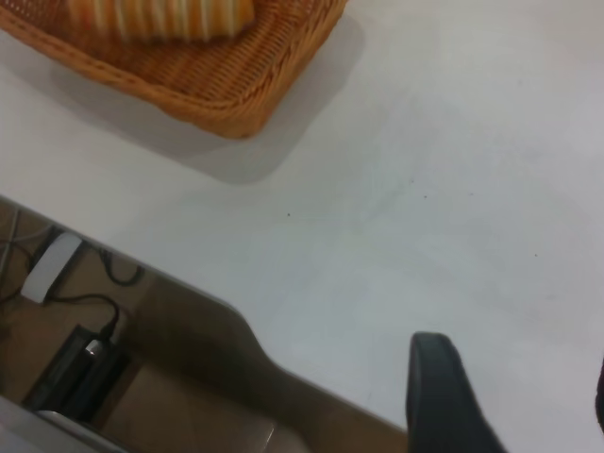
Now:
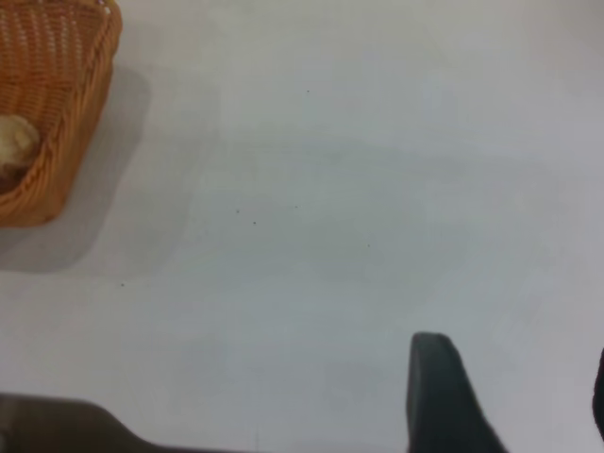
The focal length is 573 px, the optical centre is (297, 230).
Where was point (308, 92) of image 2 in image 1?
[521, 83]
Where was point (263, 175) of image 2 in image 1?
[450, 153]
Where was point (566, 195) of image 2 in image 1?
out of view
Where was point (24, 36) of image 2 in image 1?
out of view
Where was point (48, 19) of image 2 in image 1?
out of view
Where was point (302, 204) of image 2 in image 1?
[480, 192]
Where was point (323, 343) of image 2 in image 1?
[459, 332]
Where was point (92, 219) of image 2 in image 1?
[279, 147]
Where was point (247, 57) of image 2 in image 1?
[470, 32]
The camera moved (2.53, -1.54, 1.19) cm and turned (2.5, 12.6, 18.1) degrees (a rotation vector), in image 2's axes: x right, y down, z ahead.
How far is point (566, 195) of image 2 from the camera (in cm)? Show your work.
Same point in image 1: out of view, so can't triangulate
Depth ≈ 47.3 cm
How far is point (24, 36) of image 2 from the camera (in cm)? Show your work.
Same point in image 1: out of view, so can't triangulate
Depth ≈ 46.4 cm
